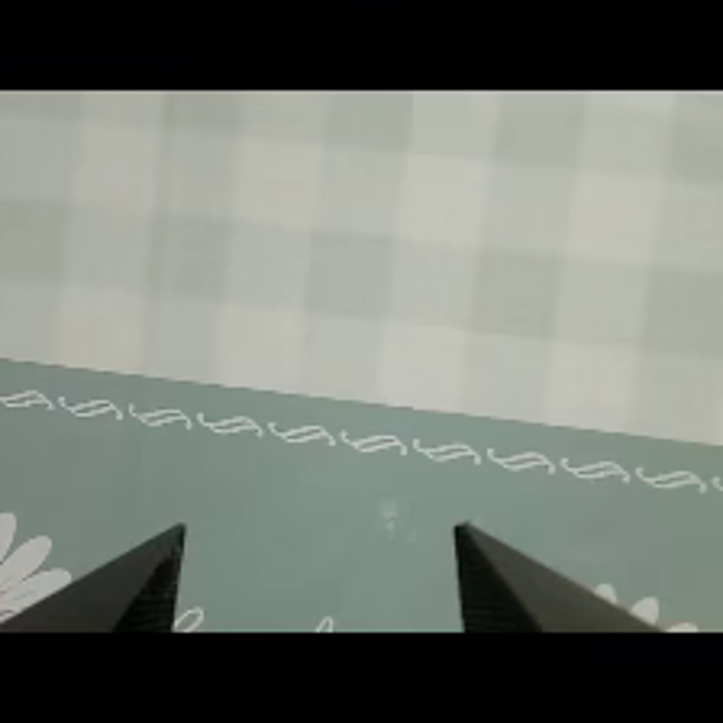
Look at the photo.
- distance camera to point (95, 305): 36.3cm
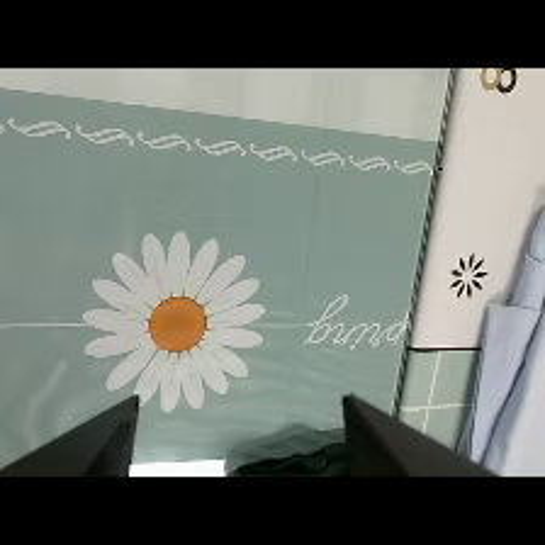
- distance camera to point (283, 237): 38.4cm
